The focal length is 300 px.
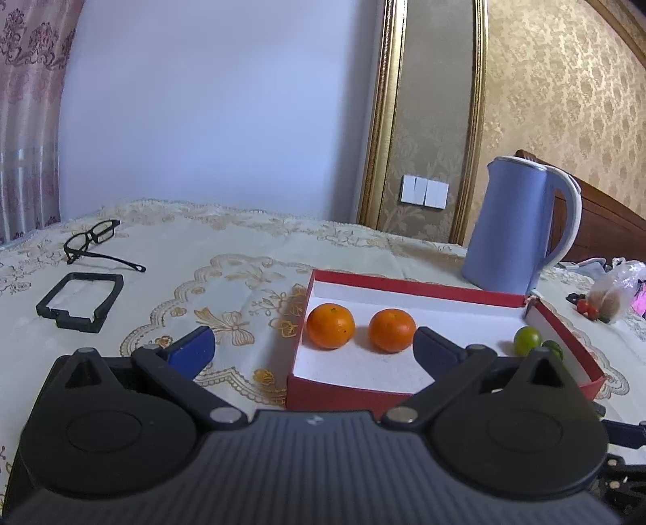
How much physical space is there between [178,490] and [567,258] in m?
1.539

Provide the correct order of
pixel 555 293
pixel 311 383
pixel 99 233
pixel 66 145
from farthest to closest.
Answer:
1. pixel 66 145
2. pixel 555 293
3. pixel 99 233
4. pixel 311 383

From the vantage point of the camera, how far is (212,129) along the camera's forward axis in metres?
0.925

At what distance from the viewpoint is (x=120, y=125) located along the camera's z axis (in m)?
0.874

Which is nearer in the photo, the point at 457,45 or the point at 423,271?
the point at 423,271

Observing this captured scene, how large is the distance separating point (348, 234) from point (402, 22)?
0.764 m

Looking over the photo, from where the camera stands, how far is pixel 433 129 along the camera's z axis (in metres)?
0.893

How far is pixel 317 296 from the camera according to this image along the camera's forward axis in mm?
360

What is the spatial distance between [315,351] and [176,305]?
15.8cm

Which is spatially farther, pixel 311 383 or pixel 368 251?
pixel 368 251

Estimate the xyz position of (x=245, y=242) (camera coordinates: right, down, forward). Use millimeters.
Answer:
(-119, -22, 516)

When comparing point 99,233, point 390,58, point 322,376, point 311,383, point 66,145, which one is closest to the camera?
point 311,383

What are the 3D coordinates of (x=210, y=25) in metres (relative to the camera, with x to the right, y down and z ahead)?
(-0.371, -0.819, 0.794)

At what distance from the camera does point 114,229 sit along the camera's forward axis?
46.4 cm

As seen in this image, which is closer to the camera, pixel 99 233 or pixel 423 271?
pixel 99 233

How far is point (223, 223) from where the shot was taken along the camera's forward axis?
0.605 m

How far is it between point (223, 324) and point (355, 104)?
2.973 feet

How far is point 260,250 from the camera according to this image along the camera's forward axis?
0.490 m

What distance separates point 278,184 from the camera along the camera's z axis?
1.005 metres

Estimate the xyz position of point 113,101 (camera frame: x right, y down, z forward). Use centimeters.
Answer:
(-75.8, -58.0, 83.7)

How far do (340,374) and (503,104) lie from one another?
122.1 centimetres

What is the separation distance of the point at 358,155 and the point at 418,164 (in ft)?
0.685

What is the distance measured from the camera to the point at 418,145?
909 mm
